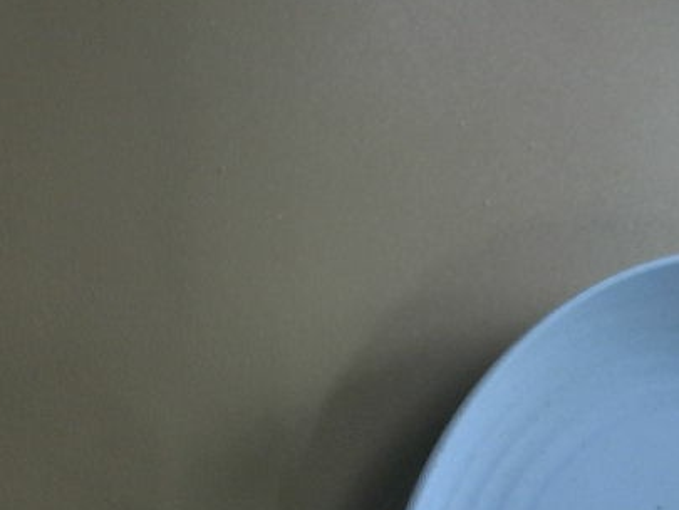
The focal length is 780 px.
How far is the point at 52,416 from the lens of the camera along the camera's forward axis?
18.1cm

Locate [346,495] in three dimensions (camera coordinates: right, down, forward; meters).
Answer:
(0.002, 0.062, 0.199)

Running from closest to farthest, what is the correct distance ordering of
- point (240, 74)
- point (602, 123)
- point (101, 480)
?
point (101, 480), point (240, 74), point (602, 123)

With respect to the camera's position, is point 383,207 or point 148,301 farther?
point 383,207

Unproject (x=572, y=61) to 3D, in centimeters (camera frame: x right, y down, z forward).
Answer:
(7.2, -6.0, 24.2)

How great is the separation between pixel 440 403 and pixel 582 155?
0.296 ft

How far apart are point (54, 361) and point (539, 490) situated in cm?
13.1

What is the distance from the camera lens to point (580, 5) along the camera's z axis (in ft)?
0.809

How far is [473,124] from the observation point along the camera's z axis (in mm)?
228

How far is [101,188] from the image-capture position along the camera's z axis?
193 millimetres

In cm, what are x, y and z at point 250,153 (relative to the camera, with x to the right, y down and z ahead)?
(-2.3, -2.6, 20.5)

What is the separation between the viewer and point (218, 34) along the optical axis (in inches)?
8.18

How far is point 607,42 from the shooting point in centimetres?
24.8

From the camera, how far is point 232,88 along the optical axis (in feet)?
0.678

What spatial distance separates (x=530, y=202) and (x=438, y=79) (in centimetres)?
4.5

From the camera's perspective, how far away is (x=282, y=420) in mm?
197

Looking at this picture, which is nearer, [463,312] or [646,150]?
[463,312]

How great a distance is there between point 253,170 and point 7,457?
0.089 m

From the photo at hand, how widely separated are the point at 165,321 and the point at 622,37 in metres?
0.169

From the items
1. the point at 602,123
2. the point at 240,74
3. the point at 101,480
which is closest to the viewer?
the point at 101,480

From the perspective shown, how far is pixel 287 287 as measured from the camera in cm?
20.3

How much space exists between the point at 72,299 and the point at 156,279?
1.9cm
